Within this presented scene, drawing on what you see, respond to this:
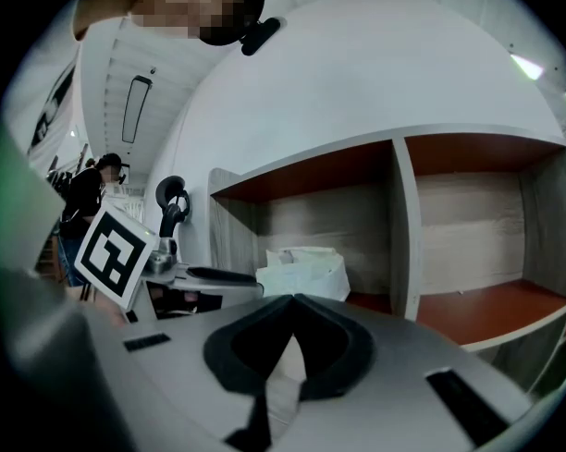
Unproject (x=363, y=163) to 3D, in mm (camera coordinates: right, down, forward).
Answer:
(97, -76, 145)

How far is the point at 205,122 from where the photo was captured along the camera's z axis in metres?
0.63

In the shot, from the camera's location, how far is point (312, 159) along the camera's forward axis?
14.4 cm

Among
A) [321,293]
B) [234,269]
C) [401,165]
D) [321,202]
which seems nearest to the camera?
[401,165]

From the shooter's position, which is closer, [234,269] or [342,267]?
[342,267]

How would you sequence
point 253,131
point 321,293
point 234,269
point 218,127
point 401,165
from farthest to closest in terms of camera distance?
point 218,127
point 253,131
point 234,269
point 321,293
point 401,165

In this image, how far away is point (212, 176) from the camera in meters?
0.26

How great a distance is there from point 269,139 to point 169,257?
1.165ft

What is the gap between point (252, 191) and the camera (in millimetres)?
258

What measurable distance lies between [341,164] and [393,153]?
6.1 cm

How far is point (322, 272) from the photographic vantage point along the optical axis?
16.4 cm

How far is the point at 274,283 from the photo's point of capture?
7.11 inches

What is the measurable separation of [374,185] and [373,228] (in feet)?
0.25

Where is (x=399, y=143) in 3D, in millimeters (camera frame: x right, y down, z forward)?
(103, -74, 90)

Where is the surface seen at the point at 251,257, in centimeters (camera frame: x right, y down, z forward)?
(-7.9, 7.8, 33.8)

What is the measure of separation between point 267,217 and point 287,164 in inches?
7.84

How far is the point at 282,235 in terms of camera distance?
31.9 centimetres

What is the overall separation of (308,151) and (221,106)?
2.390 ft

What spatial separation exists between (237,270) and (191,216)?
1.634ft

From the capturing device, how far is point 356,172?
174 mm

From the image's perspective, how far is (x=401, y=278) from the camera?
11.2 cm

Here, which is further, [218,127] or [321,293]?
[218,127]

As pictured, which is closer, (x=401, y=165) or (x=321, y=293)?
(x=401, y=165)
